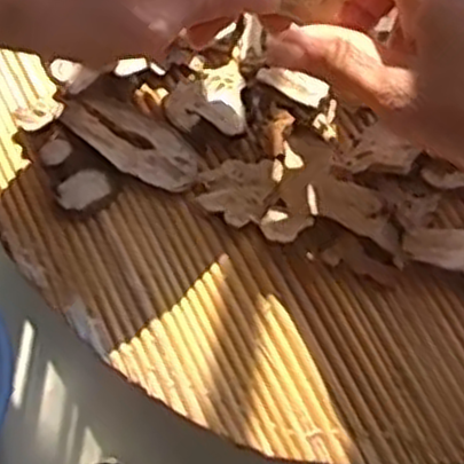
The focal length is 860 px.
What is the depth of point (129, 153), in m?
0.363
